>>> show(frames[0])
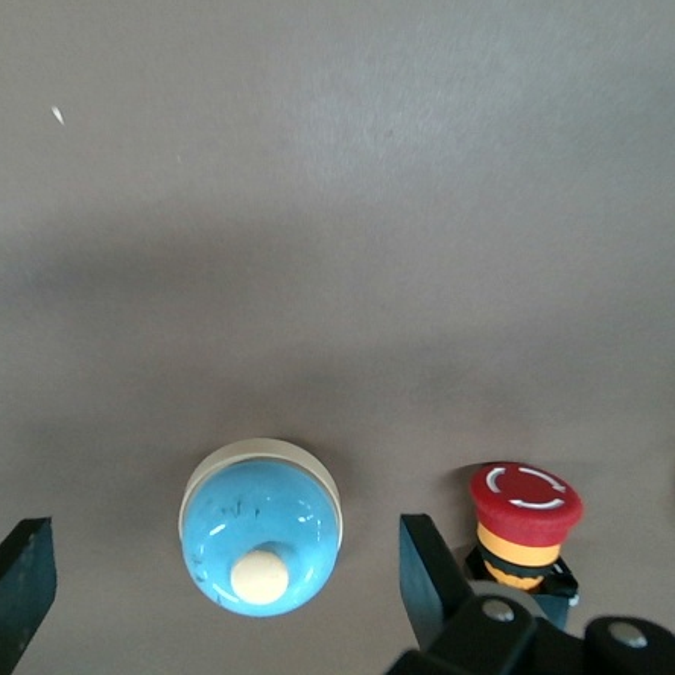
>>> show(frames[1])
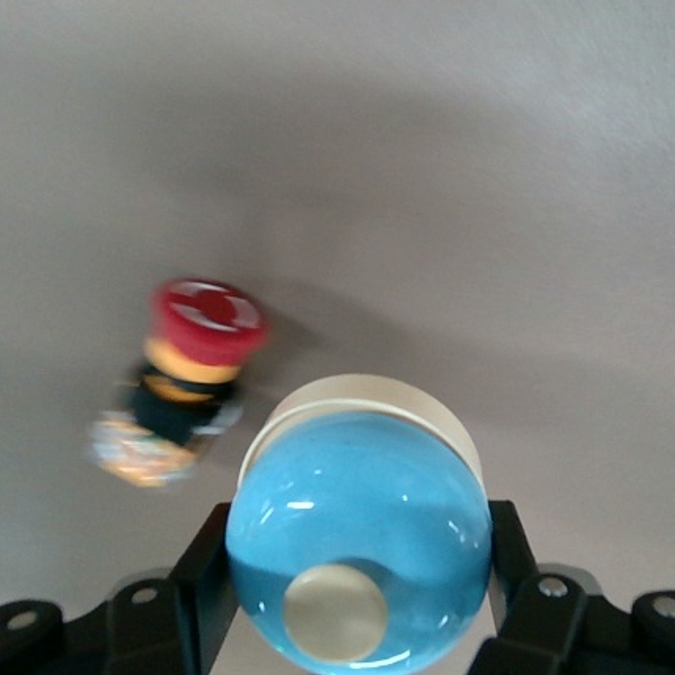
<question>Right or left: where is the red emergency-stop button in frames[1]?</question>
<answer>Left.</answer>
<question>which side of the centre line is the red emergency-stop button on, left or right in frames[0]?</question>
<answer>Right.</answer>
